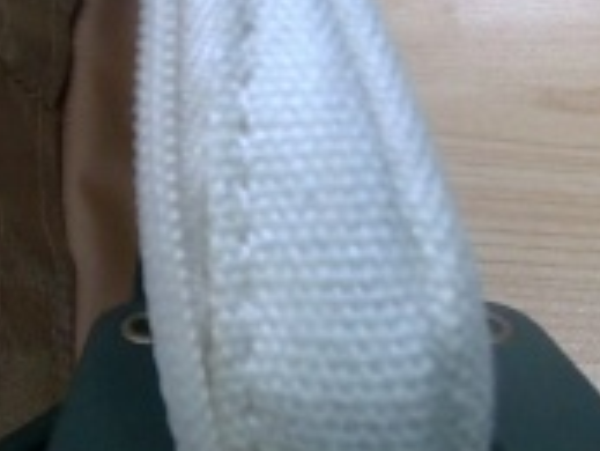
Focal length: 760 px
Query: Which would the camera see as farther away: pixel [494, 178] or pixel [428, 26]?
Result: pixel [428, 26]
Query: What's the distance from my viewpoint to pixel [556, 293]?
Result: 151 millimetres
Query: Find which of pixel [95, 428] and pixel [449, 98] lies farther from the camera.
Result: pixel [449, 98]
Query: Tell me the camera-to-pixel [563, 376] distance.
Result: 70 millimetres
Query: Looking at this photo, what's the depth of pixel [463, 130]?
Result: 175 millimetres
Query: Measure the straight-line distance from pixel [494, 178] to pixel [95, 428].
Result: 123 millimetres
